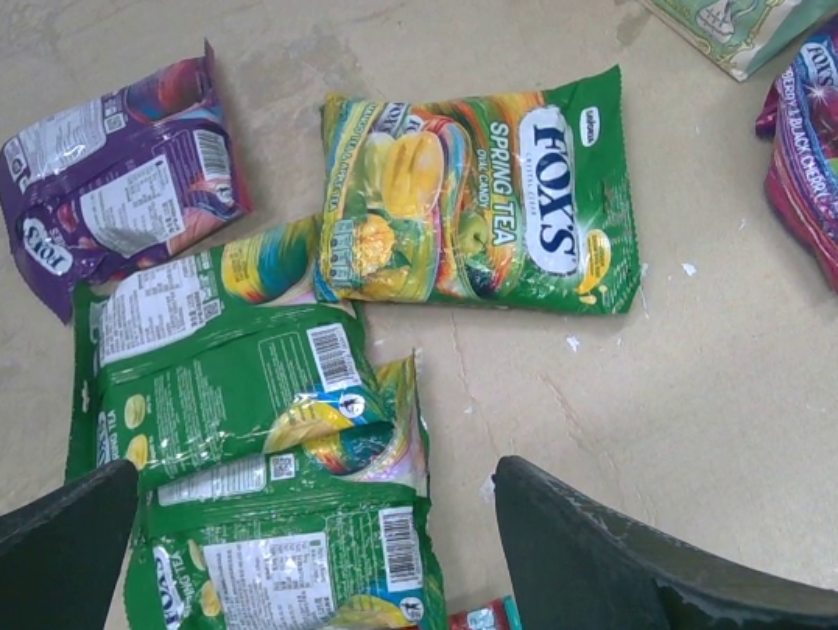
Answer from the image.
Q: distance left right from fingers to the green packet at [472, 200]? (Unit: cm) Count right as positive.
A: +7.3
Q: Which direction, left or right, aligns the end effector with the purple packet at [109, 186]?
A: left
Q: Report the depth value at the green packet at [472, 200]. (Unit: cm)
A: 30.5
